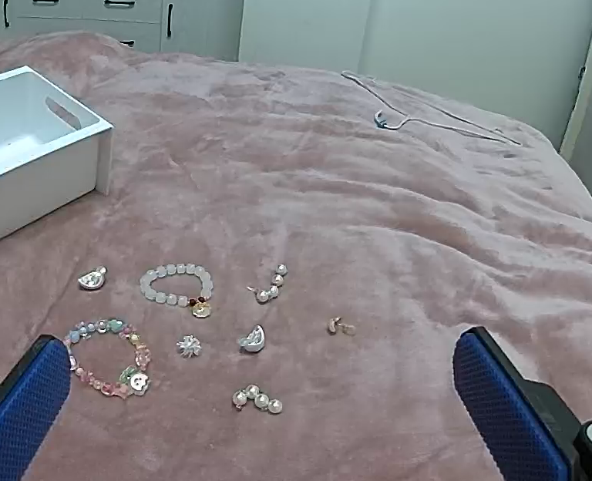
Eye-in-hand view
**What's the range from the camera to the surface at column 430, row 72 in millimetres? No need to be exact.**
1457 mm.

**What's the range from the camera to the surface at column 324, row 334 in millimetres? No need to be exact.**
433 mm.

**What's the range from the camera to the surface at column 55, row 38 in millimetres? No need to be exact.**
787 mm.

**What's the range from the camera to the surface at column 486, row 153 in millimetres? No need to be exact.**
757 mm.

